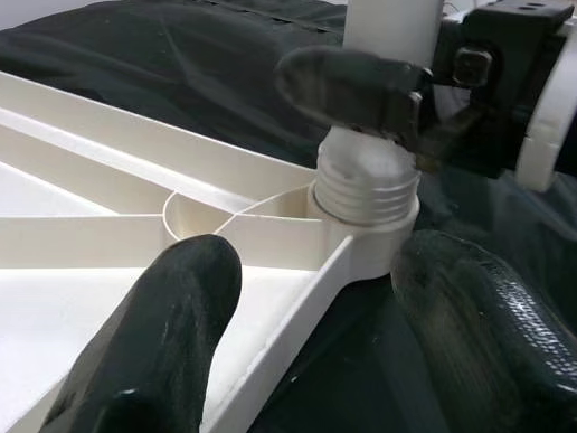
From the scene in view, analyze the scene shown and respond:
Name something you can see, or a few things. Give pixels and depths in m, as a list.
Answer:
- threaded corner socket (371, 245): 0.220 m

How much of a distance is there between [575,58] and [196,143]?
181 millimetres

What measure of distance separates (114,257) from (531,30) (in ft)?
0.582

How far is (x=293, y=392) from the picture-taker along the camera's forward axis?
184 mm

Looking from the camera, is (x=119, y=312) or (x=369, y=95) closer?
(x=119, y=312)

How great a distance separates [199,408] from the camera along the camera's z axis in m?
0.074

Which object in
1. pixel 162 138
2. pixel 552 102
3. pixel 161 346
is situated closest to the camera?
pixel 161 346

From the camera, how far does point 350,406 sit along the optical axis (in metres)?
0.180

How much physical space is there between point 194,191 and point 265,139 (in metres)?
0.115

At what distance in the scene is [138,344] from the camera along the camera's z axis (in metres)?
0.060

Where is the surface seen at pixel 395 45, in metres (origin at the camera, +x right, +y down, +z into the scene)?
(0.039, -0.063, 0.168)

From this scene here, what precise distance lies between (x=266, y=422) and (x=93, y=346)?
0.411 feet

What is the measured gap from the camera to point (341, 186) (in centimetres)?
20.8

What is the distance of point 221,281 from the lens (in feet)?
0.287

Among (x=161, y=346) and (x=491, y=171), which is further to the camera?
(x=491, y=171)

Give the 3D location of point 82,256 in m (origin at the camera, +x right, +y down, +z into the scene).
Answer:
(-0.092, 0.018, 0.198)

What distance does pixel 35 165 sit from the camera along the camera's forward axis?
0.917 ft

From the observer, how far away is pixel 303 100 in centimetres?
18.1
